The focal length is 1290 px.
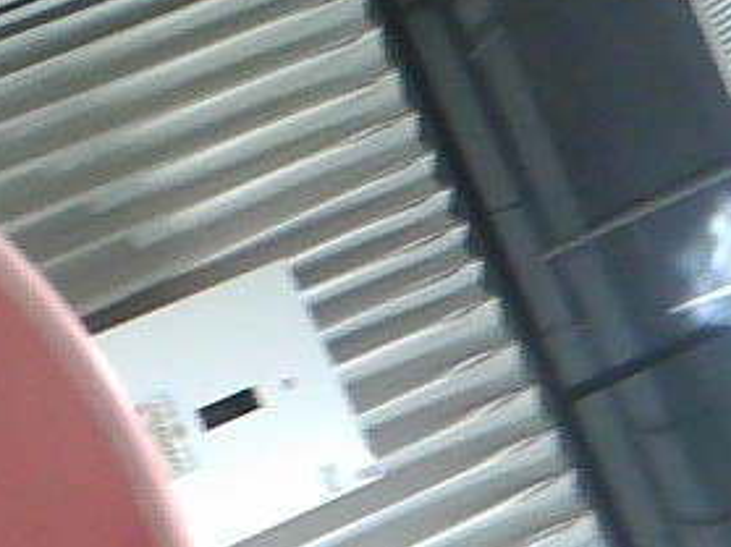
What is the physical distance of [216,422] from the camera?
118.01 inches

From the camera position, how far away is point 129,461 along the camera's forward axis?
10.4 centimetres

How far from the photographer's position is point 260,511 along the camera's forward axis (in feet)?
9.752

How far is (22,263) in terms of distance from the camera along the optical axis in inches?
4.23

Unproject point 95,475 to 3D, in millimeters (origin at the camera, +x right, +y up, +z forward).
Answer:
(-28, -21, 132)

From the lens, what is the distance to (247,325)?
3077 millimetres

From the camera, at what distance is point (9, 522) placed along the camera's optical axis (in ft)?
0.470

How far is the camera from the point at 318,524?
139.30 inches

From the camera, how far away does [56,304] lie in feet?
0.349

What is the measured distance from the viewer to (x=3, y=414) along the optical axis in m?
0.138
